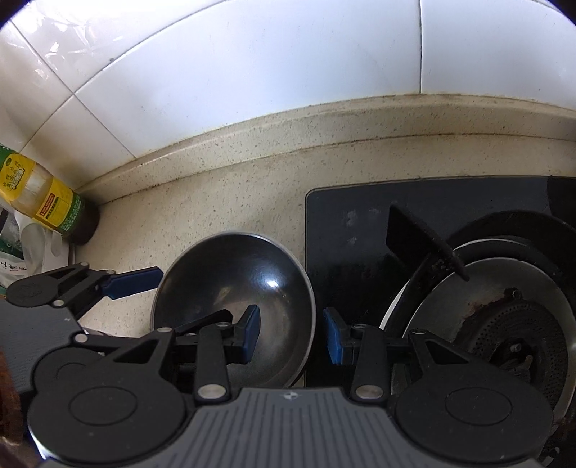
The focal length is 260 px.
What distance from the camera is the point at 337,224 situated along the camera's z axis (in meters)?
0.214

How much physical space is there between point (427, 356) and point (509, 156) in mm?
262

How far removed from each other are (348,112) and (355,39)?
0.235 feet

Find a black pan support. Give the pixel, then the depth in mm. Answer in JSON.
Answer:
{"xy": [425, 234], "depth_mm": 121}

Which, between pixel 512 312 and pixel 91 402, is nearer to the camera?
pixel 91 402

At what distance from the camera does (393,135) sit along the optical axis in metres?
0.237

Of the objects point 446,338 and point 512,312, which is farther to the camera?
point 446,338

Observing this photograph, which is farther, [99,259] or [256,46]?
[99,259]

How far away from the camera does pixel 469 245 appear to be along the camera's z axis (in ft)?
0.516

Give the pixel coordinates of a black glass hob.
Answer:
[345, 234]

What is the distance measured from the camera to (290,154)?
0.266m

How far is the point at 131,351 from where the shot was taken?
0.230 feet

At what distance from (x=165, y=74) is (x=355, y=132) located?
191 mm

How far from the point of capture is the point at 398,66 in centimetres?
17.8

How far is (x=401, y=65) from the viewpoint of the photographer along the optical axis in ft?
0.580

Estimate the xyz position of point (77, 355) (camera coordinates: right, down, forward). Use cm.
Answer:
(-10.0, 5.0, 8.9)

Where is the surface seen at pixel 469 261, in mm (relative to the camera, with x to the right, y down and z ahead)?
(130, 9, 162)

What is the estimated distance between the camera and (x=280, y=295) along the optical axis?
163 millimetres

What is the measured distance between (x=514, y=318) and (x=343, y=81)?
0.229 metres
